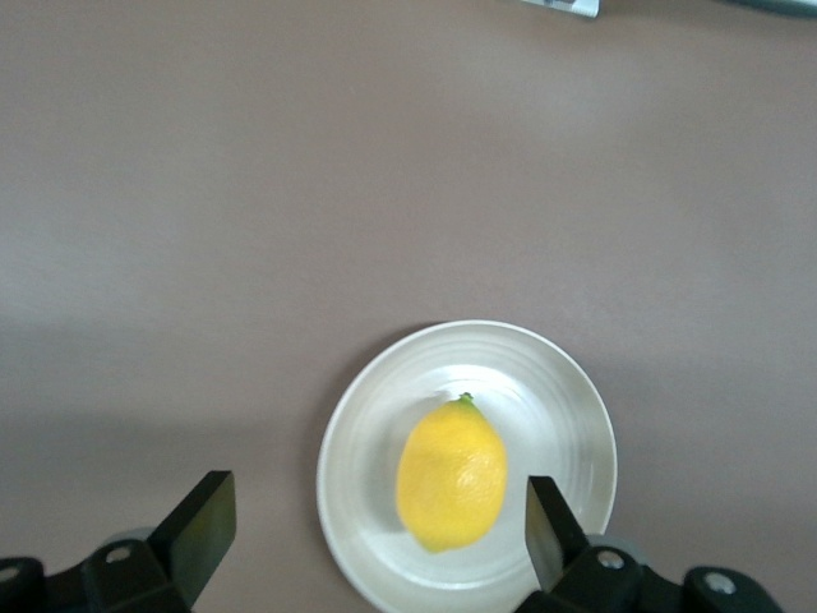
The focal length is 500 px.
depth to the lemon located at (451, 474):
266 millimeters
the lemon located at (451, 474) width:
70 millimeters
